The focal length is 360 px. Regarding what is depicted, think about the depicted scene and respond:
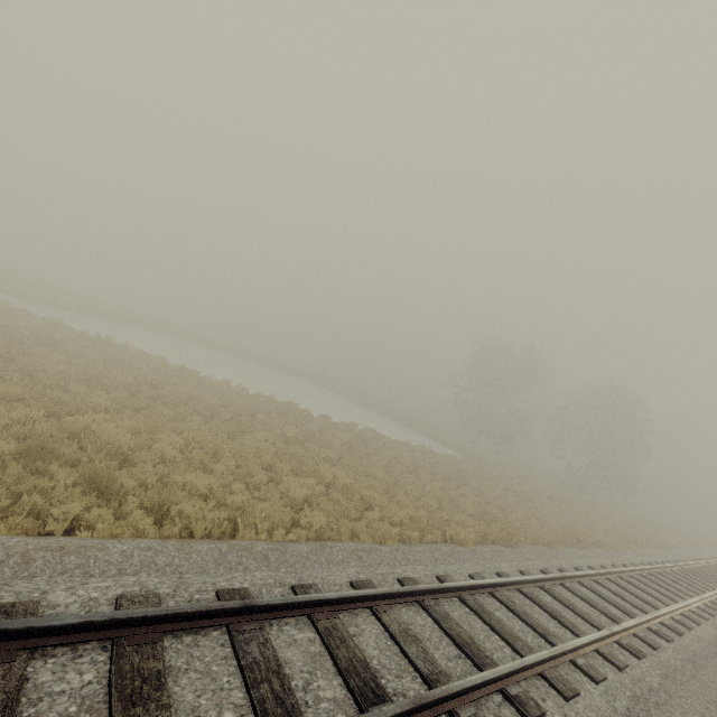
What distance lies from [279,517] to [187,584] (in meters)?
2.82

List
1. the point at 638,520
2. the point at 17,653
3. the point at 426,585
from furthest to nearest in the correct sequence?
the point at 638,520, the point at 426,585, the point at 17,653

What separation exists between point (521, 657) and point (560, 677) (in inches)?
21.6

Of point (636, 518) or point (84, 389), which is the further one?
point (636, 518)

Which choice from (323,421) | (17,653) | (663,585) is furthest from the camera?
(323,421)

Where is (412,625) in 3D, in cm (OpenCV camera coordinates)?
(80, 394, 528)

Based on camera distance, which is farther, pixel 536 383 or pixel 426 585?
pixel 536 383

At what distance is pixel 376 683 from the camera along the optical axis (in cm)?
397

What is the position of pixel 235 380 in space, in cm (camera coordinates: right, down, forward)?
(-986, 176, 2883)

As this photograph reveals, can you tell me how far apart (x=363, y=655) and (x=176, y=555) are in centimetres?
287

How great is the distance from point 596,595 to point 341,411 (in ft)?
83.2

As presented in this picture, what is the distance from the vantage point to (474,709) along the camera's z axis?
411 cm

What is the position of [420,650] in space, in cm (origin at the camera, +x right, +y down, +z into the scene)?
(82, 387, 475)

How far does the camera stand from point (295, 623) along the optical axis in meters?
4.46

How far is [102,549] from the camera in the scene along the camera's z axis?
4672mm

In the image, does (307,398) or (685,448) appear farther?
(685,448)

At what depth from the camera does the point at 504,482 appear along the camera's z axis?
76.7 ft

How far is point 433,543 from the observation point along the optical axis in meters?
9.37
